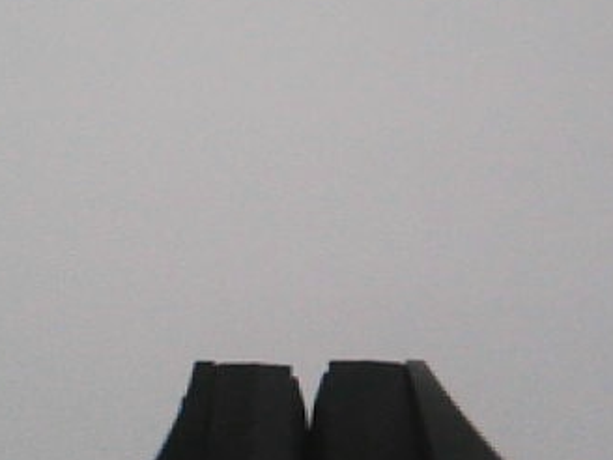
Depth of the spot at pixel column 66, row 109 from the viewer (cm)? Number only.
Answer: 87.7
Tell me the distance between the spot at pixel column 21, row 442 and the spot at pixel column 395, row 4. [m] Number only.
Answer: 0.533
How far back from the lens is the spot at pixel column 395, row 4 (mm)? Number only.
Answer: 852
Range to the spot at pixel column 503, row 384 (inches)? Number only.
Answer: 32.6
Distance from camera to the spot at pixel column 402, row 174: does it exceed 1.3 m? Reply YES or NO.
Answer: NO
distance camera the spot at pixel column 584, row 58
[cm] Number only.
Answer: 83.3
